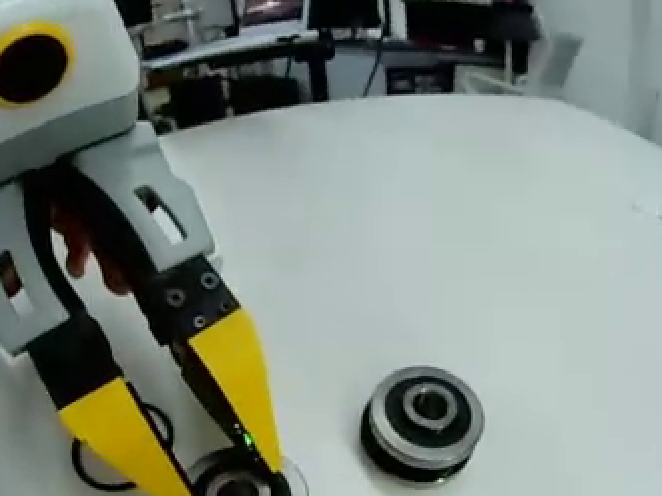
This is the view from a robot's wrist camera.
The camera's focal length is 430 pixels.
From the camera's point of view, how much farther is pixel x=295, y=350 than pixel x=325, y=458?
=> 4.7 centimetres
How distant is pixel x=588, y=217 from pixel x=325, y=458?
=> 32.2 centimetres
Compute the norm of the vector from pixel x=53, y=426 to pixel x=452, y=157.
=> 41.5 centimetres
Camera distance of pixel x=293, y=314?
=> 20.6 centimetres
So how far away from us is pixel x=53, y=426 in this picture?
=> 13.9 centimetres
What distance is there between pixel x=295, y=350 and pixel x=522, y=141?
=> 47.5 centimetres
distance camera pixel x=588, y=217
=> 33.1 centimetres
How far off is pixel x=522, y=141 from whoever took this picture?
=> 51.9 centimetres
